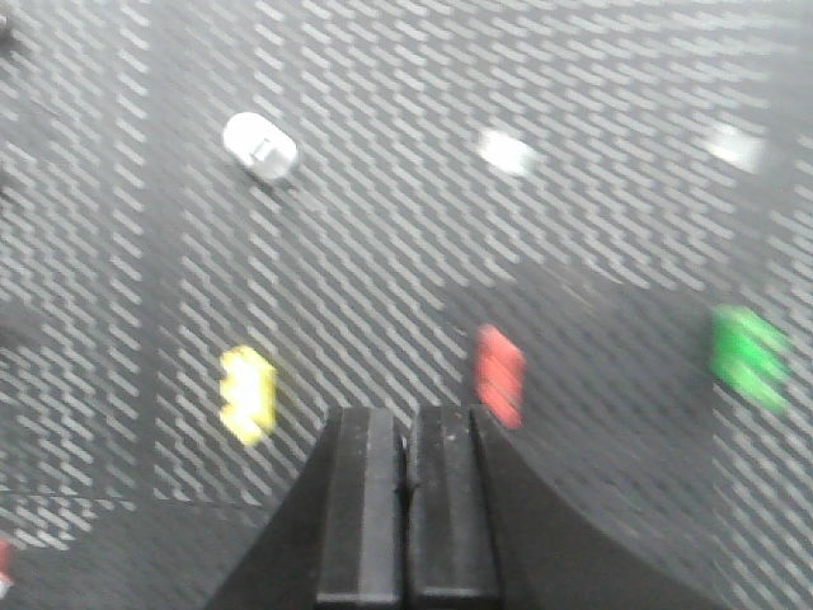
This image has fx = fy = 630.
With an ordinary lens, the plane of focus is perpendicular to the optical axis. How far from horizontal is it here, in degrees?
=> around 84°
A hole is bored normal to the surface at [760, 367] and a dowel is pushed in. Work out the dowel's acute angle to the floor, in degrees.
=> around 0°
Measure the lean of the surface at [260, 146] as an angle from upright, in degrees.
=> around 10°
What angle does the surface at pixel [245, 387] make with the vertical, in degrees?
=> around 0°
